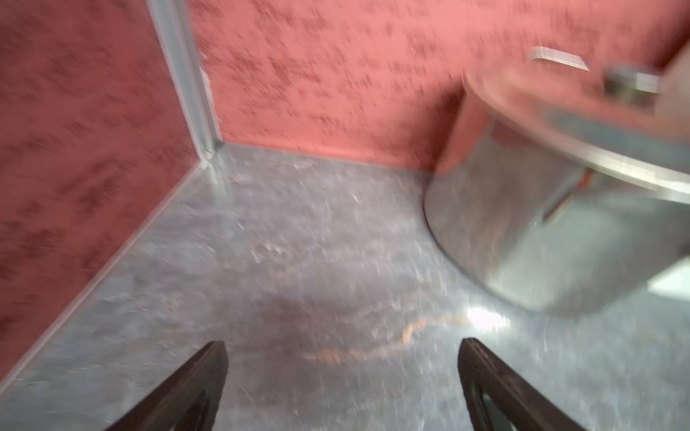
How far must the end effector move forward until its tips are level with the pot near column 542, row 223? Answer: approximately 11.8 cm
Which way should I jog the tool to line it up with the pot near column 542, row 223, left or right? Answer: right
